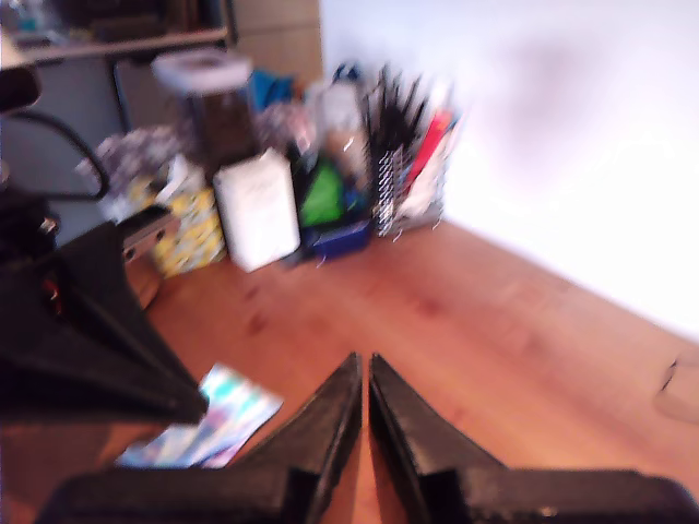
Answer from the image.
<question>Can you tell how far the surface at (442, 319) is from the camera, in inches? Use a full sentence.</question>
<answer>Judging by eye, the surface at (442, 319) is 27.4 inches from the camera.</answer>
<question>Compare the depth of the surface at (146, 55) and the surface at (659, 116). Which is farther? Use a full sentence.</question>
<answer>Comparing the surface at (659, 116) and the surface at (146, 55), the more distant object is the surface at (146, 55).</answer>
<question>Estimate the true distance between the surface at (635, 123) and the surface at (659, 116). [inches] Use a full sentence.</question>
<answer>The segment joining the surface at (635, 123) and the surface at (659, 116) has a length of 1.2 inches.</answer>
<question>How far from the camera would you say the surface at (34, 490) is, in inches? Use a full sentence.</question>
<answer>In camera coordinates, the surface at (34, 490) has a depth of 19.2 inches.</answer>
